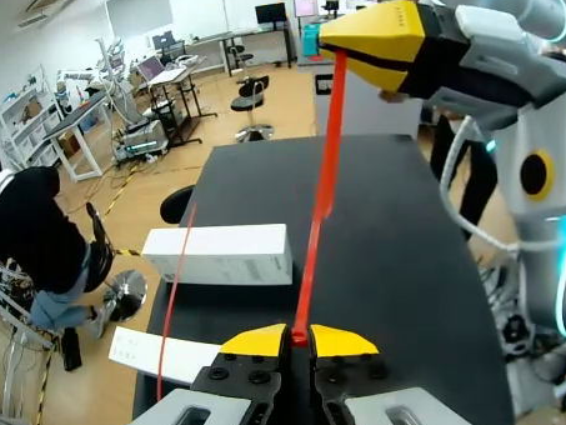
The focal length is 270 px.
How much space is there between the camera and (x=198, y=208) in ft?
2.258

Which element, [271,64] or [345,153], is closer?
[345,153]

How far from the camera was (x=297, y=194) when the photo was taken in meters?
0.671

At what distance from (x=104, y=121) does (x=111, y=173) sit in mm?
2459

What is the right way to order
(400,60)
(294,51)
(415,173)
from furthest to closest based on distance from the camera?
(294,51) > (415,173) > (400,60)

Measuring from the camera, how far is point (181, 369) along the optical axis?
29.9cm

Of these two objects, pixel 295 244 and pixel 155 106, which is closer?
pixel 295 244

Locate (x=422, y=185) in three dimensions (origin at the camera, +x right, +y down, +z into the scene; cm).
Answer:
(37.2, -7.3, 63.5)

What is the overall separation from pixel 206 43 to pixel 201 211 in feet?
14.944

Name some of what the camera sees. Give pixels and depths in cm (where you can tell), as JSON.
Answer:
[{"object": "counter", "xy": [397, 243], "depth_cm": 52.5}, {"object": "red tape", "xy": [329, 168]}, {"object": "white box", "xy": [216, 255], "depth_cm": 43.6}]

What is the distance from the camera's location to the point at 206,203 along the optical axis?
698mm

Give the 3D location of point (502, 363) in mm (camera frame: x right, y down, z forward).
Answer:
(389, 275, 292)

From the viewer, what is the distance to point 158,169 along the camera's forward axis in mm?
2383

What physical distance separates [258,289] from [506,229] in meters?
1.812

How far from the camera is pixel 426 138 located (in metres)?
2.250

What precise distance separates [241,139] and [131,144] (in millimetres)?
1200

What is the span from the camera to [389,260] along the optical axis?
49.8 centimetres

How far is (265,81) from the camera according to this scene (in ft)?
6.713
